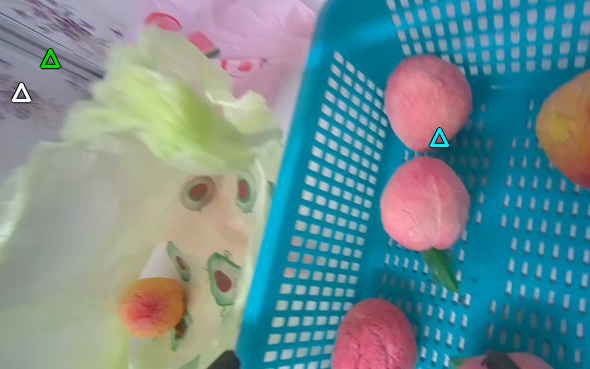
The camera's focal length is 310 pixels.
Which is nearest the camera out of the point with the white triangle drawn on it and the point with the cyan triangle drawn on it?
point with the cyan triangle drawn on it
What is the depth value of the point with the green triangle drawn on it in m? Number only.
0.763
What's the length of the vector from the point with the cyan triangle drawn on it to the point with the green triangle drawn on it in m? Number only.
0.830
